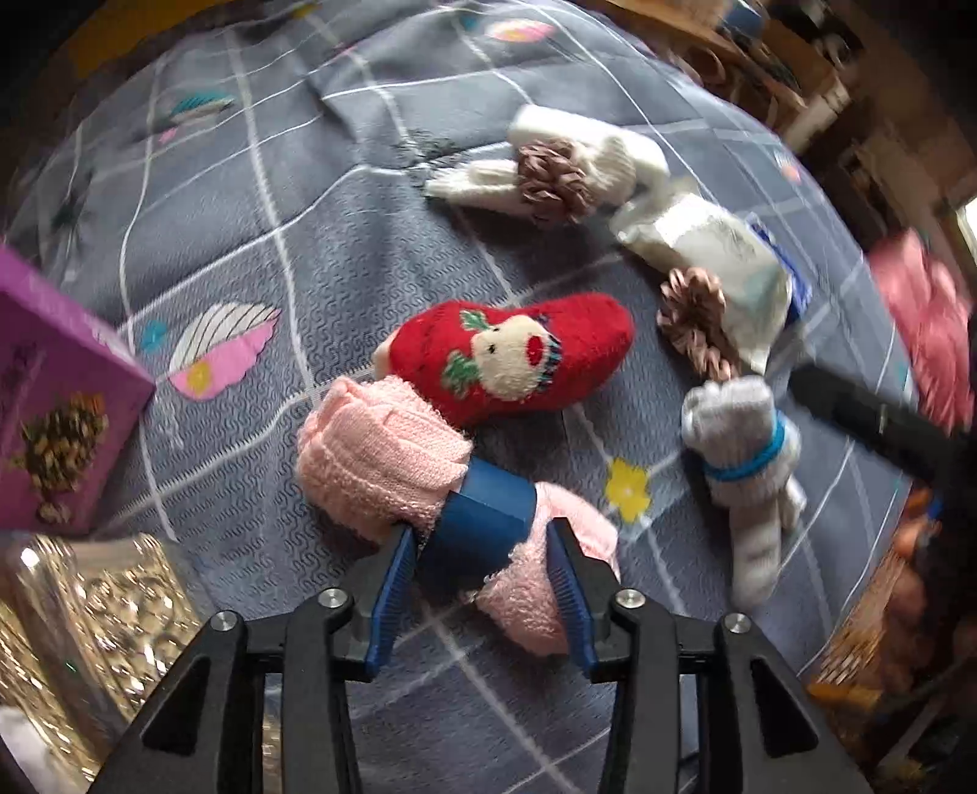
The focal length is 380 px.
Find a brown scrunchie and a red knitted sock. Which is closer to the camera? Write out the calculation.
Brown scrunchie: at (690, 320), depth ≈ 16.5 cm
Red knitted sock: at (476, 362), depth ≈ 12.6 cm
Depths: 12.6 < 16.5
Closer to the camera: red knitted sock
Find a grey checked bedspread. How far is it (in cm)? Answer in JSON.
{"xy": [286, 205], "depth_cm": 16.4}
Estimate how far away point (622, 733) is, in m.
0.042
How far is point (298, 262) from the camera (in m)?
0.157
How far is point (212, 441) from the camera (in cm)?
13.8
